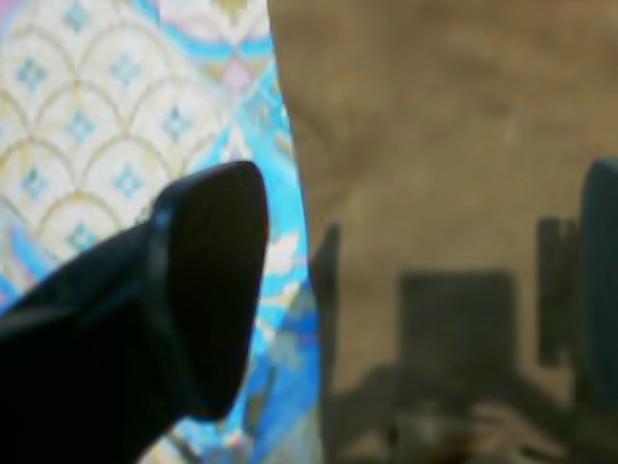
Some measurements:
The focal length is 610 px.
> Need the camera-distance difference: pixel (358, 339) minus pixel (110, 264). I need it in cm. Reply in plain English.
The camera's distance to pixel (358, 339) is greater than its distance to pixel (110, 264) by 12.4cm.
